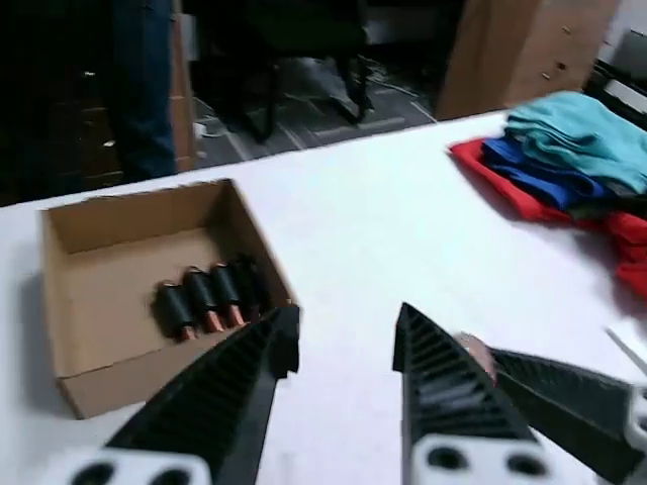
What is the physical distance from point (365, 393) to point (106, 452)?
0.893 ft

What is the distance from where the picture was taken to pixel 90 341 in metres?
0.34

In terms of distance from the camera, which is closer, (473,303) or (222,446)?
(222,446)

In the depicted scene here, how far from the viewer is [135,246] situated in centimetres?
40.9

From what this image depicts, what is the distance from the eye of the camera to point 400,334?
0.12 metres

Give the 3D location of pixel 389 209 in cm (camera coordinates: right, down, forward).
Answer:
(7.1, -3.7, 49.3)

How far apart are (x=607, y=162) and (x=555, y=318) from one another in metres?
0.18

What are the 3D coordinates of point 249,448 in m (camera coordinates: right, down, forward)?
(-0.014, 0.039, 0.089)

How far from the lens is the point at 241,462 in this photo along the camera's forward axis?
0.08 meters

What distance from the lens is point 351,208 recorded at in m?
0.49

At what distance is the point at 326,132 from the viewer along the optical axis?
6.720ft

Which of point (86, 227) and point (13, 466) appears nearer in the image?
point (13, 466)

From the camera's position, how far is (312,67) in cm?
256.6

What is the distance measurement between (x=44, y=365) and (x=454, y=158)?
48.4cm

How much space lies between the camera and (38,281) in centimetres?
37.5

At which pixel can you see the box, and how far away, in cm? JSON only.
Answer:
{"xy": [75, 293], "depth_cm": 36.5}

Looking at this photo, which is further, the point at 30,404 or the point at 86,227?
the point at 86,227

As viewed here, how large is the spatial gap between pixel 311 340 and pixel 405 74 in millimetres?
2518
